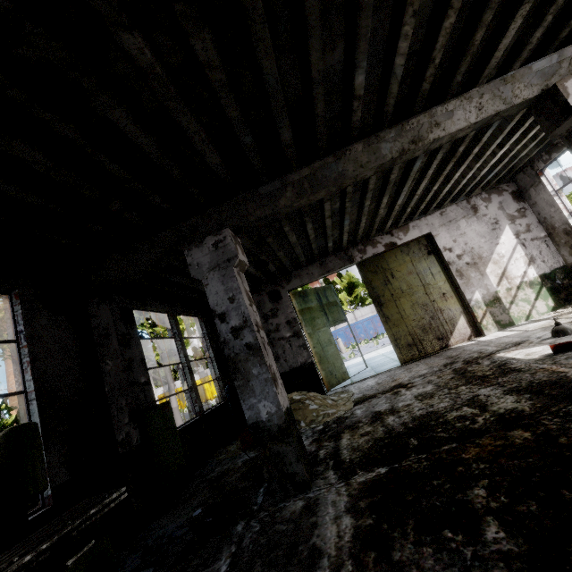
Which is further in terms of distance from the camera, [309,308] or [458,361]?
[309,308]

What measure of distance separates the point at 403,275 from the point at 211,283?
7948 mm

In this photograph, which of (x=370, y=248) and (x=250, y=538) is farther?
(x=370, y=248)

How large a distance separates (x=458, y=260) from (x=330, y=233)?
4.89 metres

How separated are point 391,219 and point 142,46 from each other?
8.20 m

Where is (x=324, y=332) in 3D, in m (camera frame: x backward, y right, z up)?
(-11.27, 1.53, -1.81)

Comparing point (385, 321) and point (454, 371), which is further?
point (385, 321)

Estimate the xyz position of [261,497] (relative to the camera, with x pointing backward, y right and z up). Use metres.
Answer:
(-4.13, -0.35, -3.05)

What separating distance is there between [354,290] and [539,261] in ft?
94.5

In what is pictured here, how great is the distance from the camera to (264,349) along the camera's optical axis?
4.30 metres

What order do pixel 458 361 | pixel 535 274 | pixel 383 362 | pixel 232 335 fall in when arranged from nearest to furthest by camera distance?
pixel 232 335 < pixel 458 361 < pixel 535 274 < pixel 383 362

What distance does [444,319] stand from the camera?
984cm

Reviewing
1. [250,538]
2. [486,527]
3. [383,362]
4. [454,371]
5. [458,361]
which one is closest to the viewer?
[486,527]

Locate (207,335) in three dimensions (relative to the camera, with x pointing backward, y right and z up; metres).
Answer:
(-10.48, -2.87, -1.82)

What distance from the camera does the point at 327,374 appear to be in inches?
411

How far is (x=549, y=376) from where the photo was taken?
4.44m

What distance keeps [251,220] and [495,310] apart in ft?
29.4

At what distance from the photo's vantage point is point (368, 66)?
3.58m

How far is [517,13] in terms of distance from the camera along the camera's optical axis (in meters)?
3.44

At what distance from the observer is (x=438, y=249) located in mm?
10125

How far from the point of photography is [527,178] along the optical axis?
9312 millimetres

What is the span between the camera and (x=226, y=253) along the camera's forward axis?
14.9ft

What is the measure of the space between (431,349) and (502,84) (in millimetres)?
7763
